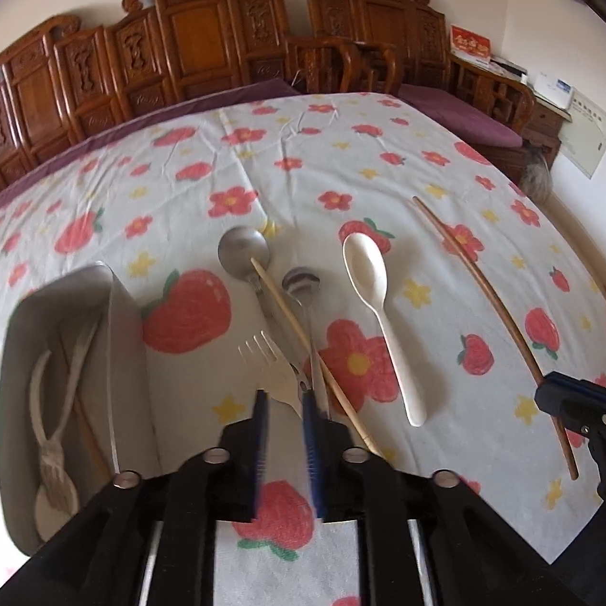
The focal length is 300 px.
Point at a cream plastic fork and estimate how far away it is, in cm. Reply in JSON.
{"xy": [263, 358], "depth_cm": 20.5}
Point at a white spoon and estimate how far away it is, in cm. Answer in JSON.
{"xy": [362, 256], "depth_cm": 23.1}
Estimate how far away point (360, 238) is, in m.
0.230
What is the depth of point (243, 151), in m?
0.353
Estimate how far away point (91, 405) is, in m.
0.188
